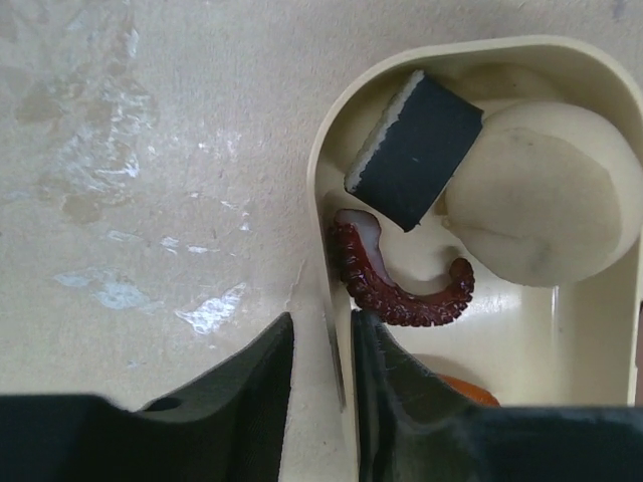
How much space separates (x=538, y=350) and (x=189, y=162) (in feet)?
0.540

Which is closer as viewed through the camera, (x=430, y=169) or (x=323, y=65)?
(x=430, y=169)

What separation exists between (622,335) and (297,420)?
13.8 centimetres

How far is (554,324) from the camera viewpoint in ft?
0.588

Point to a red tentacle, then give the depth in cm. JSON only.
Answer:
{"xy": [400, 295], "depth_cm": 15.0}

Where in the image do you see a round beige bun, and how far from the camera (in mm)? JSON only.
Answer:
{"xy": [543, 196], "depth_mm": 109}

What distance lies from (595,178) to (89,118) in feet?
0.535

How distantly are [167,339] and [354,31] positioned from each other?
0.140 metres

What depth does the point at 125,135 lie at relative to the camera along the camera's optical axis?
0.524 feet

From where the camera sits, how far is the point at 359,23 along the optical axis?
149 mm

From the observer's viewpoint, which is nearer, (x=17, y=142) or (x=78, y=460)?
(x=78, y=460)

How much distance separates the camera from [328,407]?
0.191 meters

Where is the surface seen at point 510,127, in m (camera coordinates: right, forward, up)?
(0.050, 0.110, 0.030)

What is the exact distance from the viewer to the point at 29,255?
17.2 cm

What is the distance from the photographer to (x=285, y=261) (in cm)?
17.3

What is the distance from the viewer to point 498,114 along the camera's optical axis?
114mm

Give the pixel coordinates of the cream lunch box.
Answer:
(635, 301)

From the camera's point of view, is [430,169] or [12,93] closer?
[430,169]

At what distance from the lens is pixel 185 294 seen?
17.7cm

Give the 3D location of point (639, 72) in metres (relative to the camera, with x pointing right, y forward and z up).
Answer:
(0.118, 0.152, 0.063)
